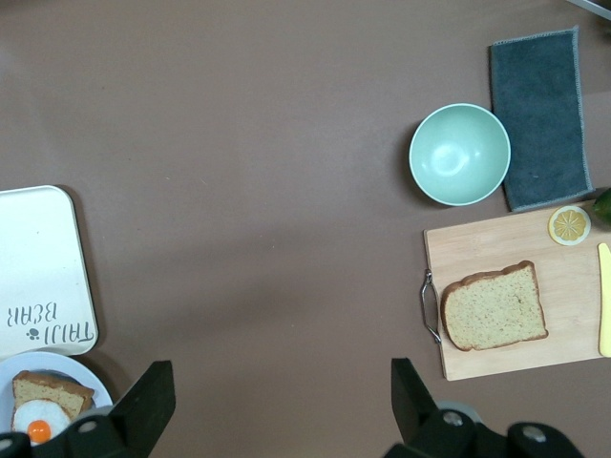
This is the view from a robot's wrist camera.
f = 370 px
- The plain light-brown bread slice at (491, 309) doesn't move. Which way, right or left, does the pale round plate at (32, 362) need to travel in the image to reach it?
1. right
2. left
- 1
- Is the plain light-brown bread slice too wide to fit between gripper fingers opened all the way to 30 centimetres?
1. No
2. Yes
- 1
